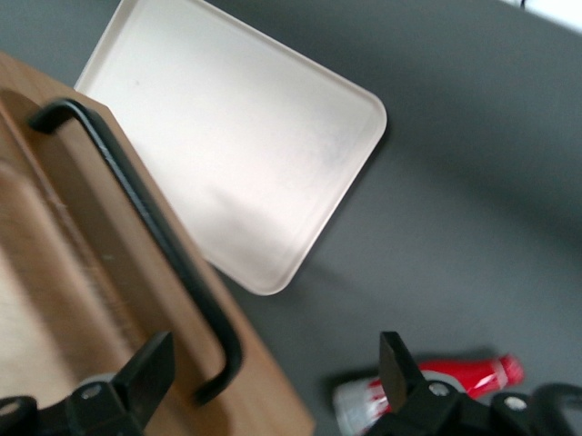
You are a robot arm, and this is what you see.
How far is the spot at (226, 159) located from the spot at (202, 390), in inches?
12.9 inches
How far is the handle seen at (231, 349) located from the spot at (52, 411), in inches?
2.8 inches
How far is the spot at (449, 82) located from the spot at (146, 257), in inches?
14.8 inches
How far is the spot at (488, 388) located from the spot at (409, 341), in inches?
3.5 inches
i need the depth for the spot at (488, 388)
Measure in inches.
14.1 inches
Depth to the handle seen at (231, 349), please. Measure in inches.
6.1 inches
